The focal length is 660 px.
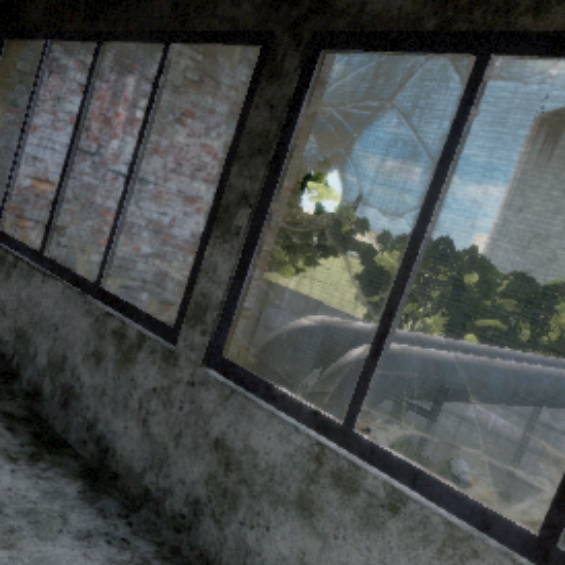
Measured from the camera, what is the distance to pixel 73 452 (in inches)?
137

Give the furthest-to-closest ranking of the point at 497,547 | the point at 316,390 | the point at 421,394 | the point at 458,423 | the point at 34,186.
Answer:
the point at 458,423
the point at 421,394
the point at 316,390
the point at 34,186
the point at 497,547

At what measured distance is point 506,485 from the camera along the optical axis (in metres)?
22.2

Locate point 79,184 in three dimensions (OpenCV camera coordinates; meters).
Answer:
(-1.94, -0.93, 6.03)

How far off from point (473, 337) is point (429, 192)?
25.9m

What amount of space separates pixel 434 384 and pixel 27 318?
4.74 m

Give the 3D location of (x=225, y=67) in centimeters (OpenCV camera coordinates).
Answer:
(-63, -224, 693)

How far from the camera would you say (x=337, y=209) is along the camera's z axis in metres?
33.4

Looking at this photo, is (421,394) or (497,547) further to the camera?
(421,394)

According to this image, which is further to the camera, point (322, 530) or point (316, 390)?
point (316, 390)

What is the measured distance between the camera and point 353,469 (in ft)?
8.09

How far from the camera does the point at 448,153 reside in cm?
245

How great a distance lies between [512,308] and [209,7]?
24527 millimetres

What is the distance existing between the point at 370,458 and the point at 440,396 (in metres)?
4.95

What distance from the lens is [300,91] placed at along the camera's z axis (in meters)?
2.91

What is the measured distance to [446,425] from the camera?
2364 centimetres

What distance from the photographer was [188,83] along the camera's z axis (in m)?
6.64

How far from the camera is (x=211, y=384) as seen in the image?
2957 mm

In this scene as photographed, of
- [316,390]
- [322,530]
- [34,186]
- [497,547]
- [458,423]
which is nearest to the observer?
[497,547]

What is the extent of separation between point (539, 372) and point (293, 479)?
7941 millimetres

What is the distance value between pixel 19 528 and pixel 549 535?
6.37 ft

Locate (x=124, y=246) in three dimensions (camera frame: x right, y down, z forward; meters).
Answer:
(-1.65, -0.37, 6.63)
